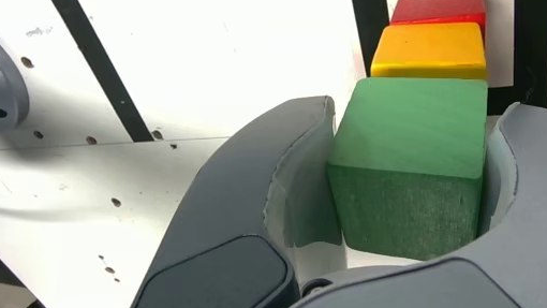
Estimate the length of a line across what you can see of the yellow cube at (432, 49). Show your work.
Actual size ≈ 3.8 cm
Endpoints: (378, 48), (483, 51)
Size in pixels = √((483 − 378)² + (51 − 48)²) = 105 px
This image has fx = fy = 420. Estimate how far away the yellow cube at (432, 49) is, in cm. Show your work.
Distance from the camera = focal length × actual size / size in pixels = 420 × 3.8 / 105 = 15.2 cm
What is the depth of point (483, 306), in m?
0.06
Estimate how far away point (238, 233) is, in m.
0.08
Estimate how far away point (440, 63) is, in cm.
14.4
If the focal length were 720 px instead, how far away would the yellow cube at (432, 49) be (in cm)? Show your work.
Distance from the camera = focal length × actual size / size in pixels = 720 × 3.8 / 105 = 26.1 cm
